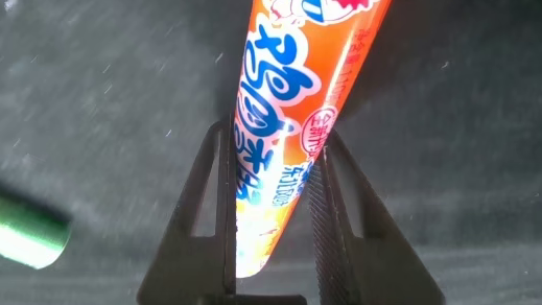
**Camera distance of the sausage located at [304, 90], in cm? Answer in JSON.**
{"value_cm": 7.5}

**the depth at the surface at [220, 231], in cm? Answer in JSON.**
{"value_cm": 7.8}

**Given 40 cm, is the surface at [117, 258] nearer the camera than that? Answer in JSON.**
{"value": true}

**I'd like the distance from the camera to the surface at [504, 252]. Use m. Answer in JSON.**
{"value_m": 0.206}

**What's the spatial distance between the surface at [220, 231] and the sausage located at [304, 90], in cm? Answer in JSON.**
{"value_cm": 3.7}

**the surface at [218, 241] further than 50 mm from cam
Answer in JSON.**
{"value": true}

